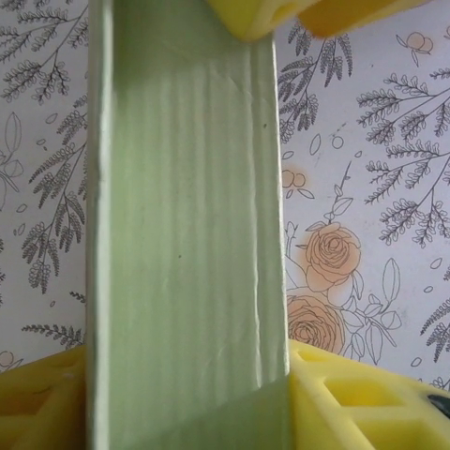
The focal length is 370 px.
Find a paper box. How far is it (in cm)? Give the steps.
Position in the image: (187, 216)
Opposite edges: (87, 224), (282, 224)
Apparent size = 282 - 87 = 195 px
Actual size ~ 3.8 cm
Distance = focal length * actual size / apparent size = 370 * 3.8 / 195 = 7.2 cm
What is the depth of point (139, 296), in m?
0.069
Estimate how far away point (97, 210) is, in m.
0.069
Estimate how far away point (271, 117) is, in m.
0.076
